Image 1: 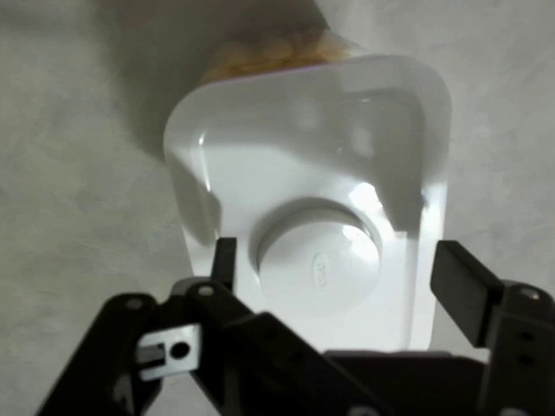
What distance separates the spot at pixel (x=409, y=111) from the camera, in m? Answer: approximately 0.164 m
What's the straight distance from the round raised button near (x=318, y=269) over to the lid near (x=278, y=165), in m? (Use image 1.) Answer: approximately 0.050 m
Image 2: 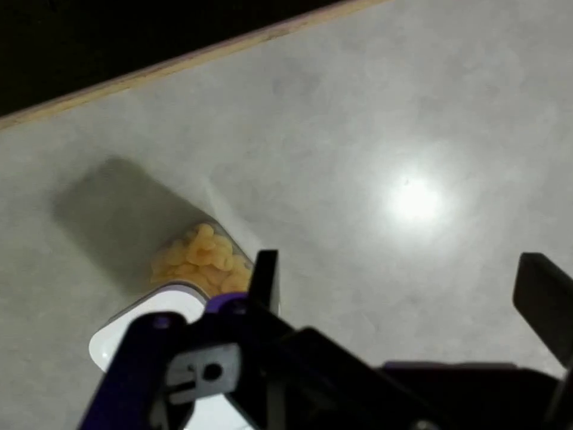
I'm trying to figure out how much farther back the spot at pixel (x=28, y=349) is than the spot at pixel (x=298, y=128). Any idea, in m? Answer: approximately 0.113 m
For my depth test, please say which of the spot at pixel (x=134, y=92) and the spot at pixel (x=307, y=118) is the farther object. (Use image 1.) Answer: the spot at pixel (x=134, y=92)
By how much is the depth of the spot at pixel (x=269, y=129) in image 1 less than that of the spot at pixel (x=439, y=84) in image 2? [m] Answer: 0.271 m
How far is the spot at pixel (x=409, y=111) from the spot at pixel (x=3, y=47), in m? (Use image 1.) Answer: approximately 0.277 m
